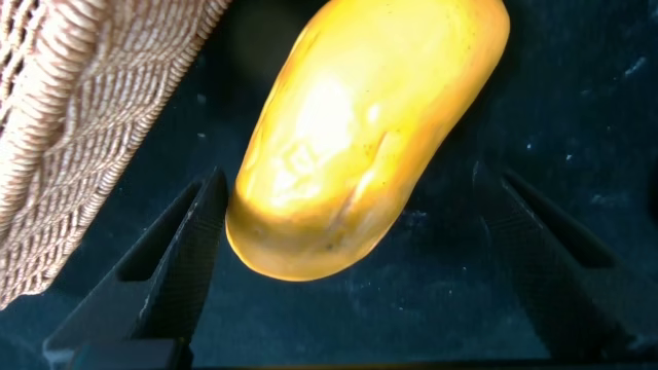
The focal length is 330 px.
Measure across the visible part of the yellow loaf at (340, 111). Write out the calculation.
True size: about 5.3 cm
Opposite edges: (279, 72), (425, 166)
Size in pixels = sqrt((425 - 279)^2 + (166 - 72)^2) = 174 px
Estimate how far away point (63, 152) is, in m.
0.108
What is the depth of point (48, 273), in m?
0.200
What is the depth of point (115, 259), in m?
0.197
